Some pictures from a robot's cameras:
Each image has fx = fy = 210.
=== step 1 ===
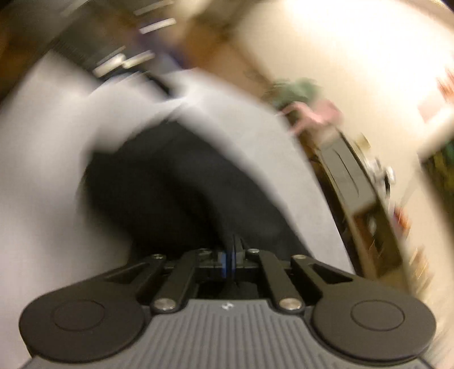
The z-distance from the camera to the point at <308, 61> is 88.2 inches.
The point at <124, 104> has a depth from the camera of 11.7 inches.
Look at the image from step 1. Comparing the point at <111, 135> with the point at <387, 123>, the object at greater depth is the point at <387, 123>.
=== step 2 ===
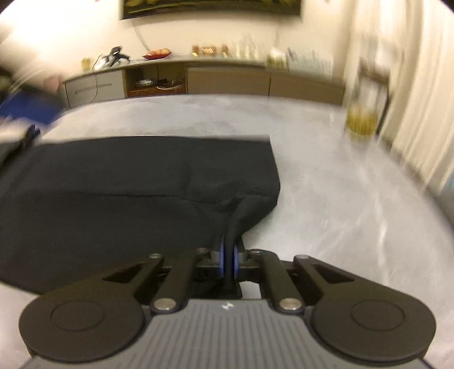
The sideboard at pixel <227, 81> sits 53.0 inches from the camera.
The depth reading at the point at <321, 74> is 55.4 inches.
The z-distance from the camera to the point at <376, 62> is 41.9 inches.
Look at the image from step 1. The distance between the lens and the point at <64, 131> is 8.3 inches.
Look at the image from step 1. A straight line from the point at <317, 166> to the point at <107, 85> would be 73.5 inches long.
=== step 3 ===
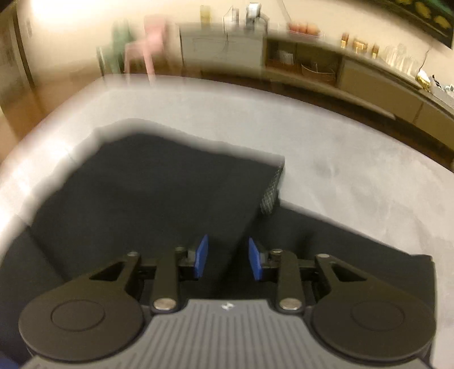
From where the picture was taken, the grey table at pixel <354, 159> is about 13.2 inches away.
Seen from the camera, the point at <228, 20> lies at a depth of 50.4 inches.
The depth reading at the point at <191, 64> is 53.0 inches.
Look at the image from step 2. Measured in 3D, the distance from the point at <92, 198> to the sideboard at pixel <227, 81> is 56.2 inches.
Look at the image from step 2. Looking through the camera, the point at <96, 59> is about 56.5 inches away.
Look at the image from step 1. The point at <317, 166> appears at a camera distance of 72.3 inches.
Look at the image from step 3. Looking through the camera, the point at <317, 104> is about 47.8 inches away.
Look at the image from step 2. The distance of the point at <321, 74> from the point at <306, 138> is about 59.8 inches.
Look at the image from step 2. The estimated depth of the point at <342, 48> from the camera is 54.0 inches.
